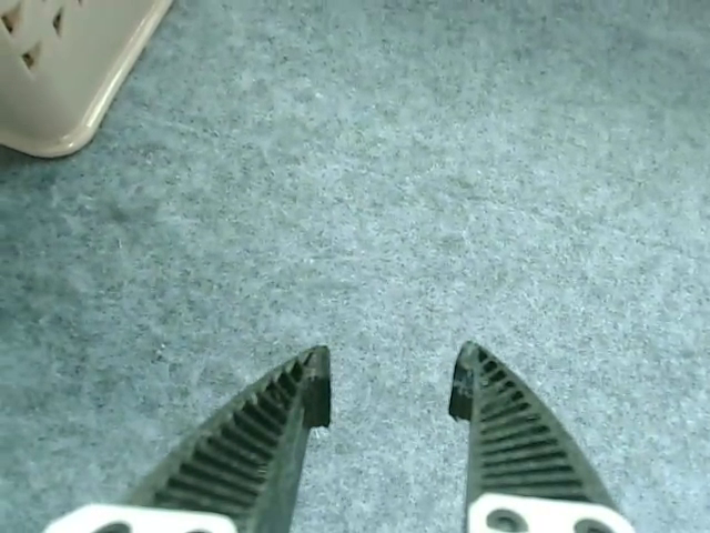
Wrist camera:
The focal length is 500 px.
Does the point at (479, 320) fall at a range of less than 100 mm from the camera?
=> No
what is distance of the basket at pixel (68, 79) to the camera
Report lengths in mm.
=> It's about 190 mm away.
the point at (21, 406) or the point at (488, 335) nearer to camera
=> The point at (21, 406) is nearer the lens.
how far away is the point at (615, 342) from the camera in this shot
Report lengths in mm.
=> It's about 237 mm away.
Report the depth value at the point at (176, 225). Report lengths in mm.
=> Somewhere near 208 mm.
